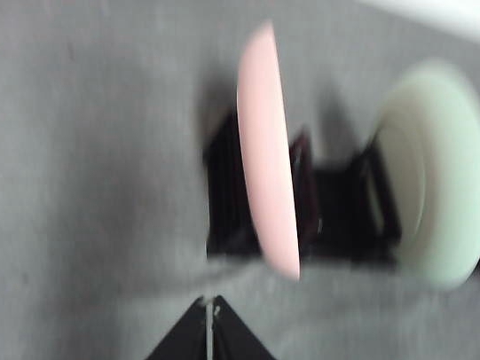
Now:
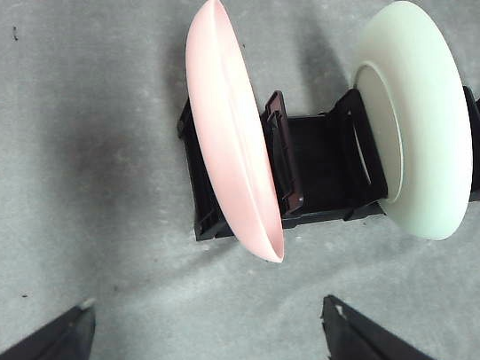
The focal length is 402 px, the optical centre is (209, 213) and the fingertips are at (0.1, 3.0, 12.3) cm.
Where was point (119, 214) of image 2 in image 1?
[135, 221]
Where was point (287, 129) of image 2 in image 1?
[309, 168]
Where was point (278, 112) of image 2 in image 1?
[302, 150]
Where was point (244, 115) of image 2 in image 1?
[283, 136]
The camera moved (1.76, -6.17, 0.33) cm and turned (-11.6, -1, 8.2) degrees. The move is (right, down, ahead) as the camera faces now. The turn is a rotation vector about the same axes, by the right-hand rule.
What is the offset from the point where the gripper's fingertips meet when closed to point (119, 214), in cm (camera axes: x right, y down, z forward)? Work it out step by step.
In image 1: (135, 221)
Lens distortion: small
Corrected for the turn = (135, 221) rotated by (11.6, 1, -8.2) degrees = (137, 149)
Shift in y = 149 − 214 = -65 px
Pixels from centre = 149 − 213 = -64 px
Depth = (focal length × move down − pixels from centre × move ahead) ÷ shift = (402 × (-6.17) − (-64) × 0.33) ÷ (-65) = (-2480.34 − (-21.12)) ÷ (-65) = -2459.22 ÷ (-65) = 37.8 cm
Right of the camera = (x − centre x) × depth ÷ focal length = (119 − 209) × 37.8 ÷ 402 = -8.5 cm
Down from the camera = (y − centre y) × depth ÷ focal length = (214 − 213) × 37.8 ÷ 402 = 0.1 cm
Offset = (right, down, depth) − fingertips = (-8.5, 0.1, 37.8) − (0.1, 3.0, 12.3) = (-8.6, -2.9, 25.5) cm
Between the fingers? no
